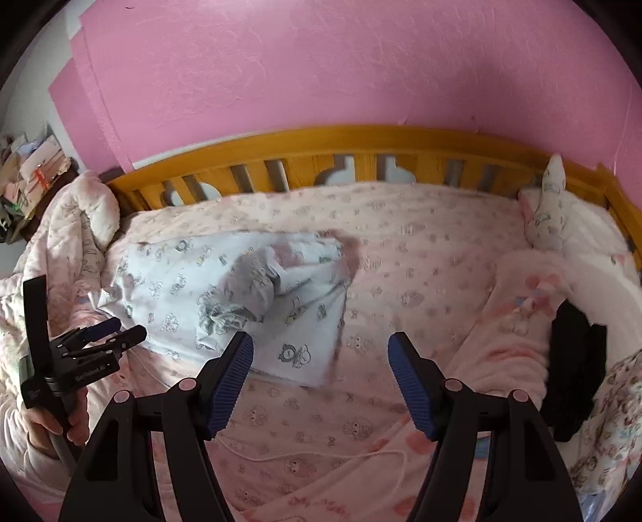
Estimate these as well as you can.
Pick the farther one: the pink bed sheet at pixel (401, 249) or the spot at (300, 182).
The spot at (300, 182) is further away.
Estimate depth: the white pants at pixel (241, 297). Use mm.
404 mm, roughly.
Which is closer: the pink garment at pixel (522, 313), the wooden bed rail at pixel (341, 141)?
The pink garment is closest.
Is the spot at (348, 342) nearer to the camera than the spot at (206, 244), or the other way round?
Going with the spot at (348, 342).
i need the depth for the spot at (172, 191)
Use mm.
Depth: 644 mm.
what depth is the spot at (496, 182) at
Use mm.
About 468 mm from the camera.
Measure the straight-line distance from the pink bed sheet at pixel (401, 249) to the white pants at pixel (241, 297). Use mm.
310 mm
